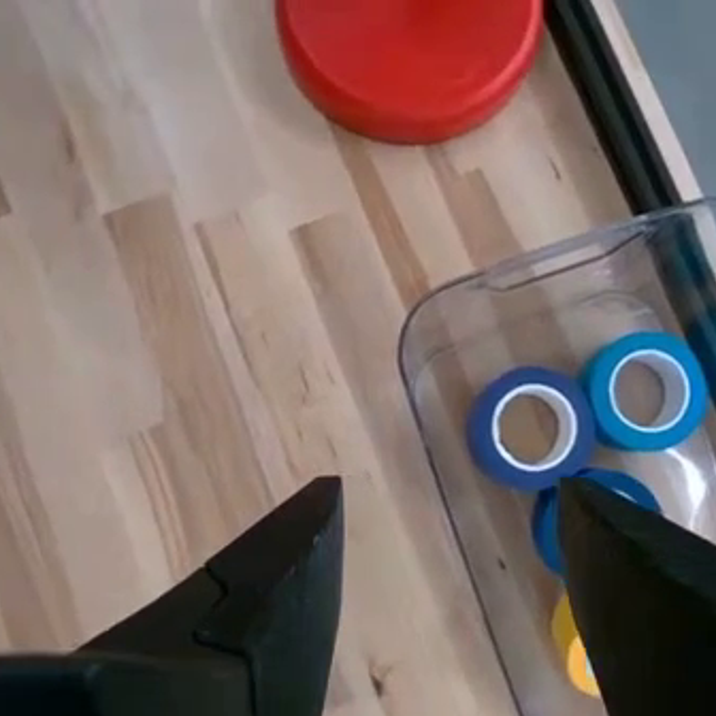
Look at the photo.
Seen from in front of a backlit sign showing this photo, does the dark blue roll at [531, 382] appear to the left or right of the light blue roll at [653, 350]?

left

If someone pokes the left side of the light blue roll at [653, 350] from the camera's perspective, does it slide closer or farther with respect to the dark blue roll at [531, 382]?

farther

